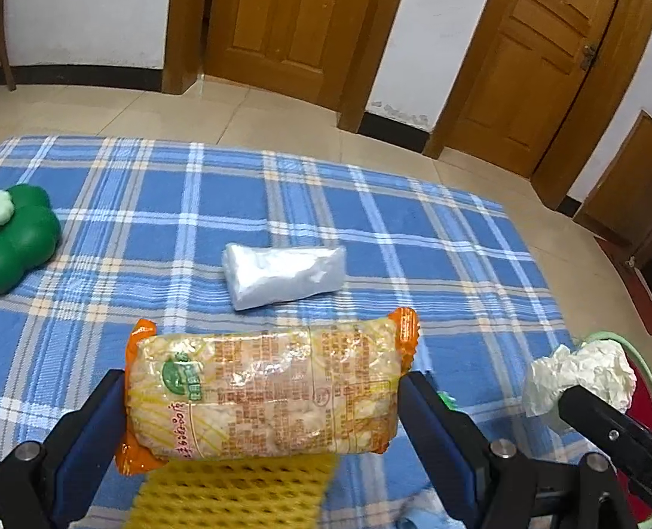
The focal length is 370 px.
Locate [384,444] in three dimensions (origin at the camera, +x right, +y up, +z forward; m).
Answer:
(0.022, -0.061, 0.114)

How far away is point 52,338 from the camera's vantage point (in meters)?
0.160

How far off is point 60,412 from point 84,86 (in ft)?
6.645

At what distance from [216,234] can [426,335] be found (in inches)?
6.34

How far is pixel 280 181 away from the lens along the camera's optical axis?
0.311m

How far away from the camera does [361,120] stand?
5.470ft

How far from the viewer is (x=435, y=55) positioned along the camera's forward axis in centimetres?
141.4

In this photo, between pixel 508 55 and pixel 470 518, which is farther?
pixel 508 55

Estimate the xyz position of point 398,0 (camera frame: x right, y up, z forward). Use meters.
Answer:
(0.355, 1.104, 1.242)

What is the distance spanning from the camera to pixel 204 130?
4.566ft

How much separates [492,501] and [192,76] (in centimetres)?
204.9

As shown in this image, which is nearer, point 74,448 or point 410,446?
point 74,448

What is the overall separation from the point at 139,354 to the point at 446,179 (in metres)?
1.760

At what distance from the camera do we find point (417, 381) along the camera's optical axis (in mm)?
107

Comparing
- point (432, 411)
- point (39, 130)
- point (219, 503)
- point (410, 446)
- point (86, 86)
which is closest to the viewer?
point (432, 411)

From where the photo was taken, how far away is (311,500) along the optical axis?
0.139 m

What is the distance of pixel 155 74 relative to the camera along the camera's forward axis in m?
1.484
